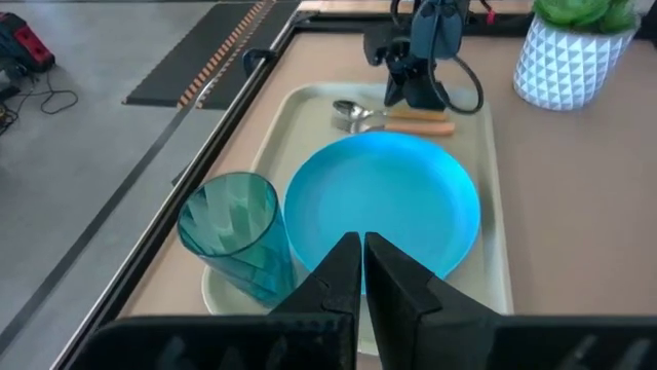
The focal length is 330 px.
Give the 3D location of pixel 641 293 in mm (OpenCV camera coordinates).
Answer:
(338, 115, 360)

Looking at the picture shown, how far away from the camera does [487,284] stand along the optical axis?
15.08 inches

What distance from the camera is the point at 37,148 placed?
7.024 feet

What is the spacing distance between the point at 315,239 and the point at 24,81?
11.257 ft

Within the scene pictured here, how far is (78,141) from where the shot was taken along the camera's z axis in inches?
83.94

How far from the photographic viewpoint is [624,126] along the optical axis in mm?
505

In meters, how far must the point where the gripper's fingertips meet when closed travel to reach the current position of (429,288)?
0.04

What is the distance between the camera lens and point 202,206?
0.30 meters

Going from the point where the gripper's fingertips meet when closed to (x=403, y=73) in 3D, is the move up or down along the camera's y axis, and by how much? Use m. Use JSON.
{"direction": "up", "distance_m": 0.180}

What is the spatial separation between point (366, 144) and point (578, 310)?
33.0 centimetres

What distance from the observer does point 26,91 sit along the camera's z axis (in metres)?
2.55

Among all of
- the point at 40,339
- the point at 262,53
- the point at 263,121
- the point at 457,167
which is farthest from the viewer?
the point at 40,339

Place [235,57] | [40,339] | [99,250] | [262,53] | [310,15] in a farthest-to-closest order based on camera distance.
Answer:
[235,57] → [99,250] → [40,339] → [310,15] → [262,53]

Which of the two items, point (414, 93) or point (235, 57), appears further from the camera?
point (235, 57)

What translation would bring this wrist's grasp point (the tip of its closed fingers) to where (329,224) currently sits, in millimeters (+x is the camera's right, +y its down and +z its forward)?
(-13, 30, 342)

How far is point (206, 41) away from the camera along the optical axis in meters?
2.69

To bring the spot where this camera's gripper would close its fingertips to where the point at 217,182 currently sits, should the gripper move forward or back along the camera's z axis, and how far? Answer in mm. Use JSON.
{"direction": "forward", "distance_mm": 191}

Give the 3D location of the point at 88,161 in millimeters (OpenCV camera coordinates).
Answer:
(-1481, -160, 2007)

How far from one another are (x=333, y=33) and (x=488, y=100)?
0.40 metres

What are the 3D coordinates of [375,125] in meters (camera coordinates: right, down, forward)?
(0.075, -0.106, 0.568)

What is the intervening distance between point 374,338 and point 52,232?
2032mm

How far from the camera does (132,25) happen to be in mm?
3029

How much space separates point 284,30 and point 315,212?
1.780 ft

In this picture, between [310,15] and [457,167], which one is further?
[310,15]

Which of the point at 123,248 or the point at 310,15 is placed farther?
the point at 123,248

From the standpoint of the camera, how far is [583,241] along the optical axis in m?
0.40

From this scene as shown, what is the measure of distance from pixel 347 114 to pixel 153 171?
1663mm
